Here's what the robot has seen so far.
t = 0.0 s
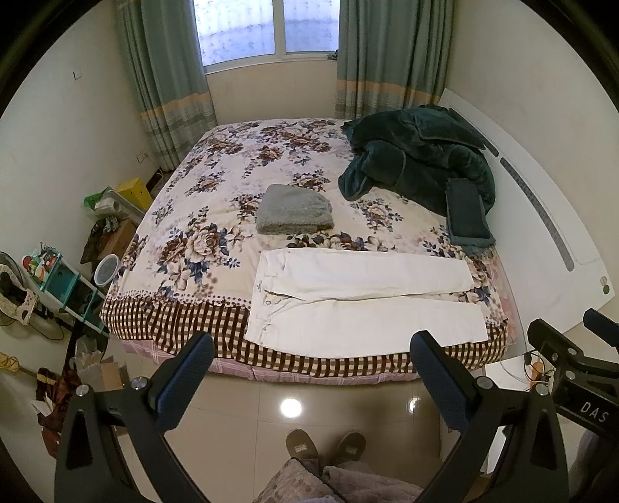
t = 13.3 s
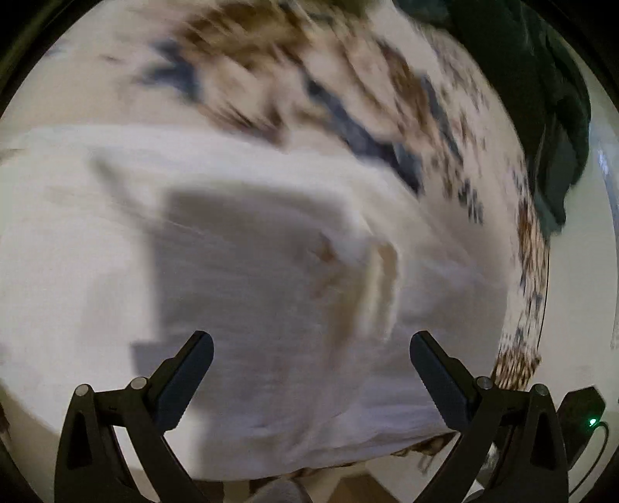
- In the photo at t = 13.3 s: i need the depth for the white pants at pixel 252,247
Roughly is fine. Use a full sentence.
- The white pants at pixel 252,247 are at a depth of 0.14 m.
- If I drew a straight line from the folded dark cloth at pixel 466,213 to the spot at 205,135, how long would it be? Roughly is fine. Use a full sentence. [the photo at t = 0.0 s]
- The distance of the folded dark cloth at pixel 466,213 from the spot at 205,135 is about 1.89 m.
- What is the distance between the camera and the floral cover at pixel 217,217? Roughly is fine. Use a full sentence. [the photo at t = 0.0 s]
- The range from the camera to the floral cover at pixel 217,217 is 1.01 m.
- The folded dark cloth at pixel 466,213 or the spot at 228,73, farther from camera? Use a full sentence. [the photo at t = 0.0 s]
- From the camera's viewpoint, the farther of the folded dark cloth at pixel 466,213 and the spot at 228,73 is the spot at 228,73.
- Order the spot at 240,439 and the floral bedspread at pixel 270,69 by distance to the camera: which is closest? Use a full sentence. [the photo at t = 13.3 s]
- Of the two, the spot at 240,439 and the floral bedspread at pixel 270,69, the one nearest the camera is the spot at 240,439.
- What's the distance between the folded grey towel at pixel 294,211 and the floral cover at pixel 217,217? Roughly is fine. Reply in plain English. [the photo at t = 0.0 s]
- Straight-line distance, the folded grey towel at pixel 294,211 to the floral cover at pixel 217,217: 0.38 m.
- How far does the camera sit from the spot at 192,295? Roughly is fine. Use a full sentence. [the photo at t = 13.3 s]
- The spot at 192,295 has a depth from the camera of 0.12 m.
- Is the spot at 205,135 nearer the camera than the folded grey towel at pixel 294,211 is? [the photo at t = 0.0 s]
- No.
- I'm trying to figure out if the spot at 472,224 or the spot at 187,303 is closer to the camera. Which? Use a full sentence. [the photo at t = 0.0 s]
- For the spot at 472,224 versus the spot at 187,303, closer to the camera is the spot at 187,303.
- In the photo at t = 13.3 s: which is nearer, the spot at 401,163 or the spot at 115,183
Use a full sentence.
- Looking at the spot at 401,163 and the spot at 115,183, what sits nearer the lens is the spot at 115,183.
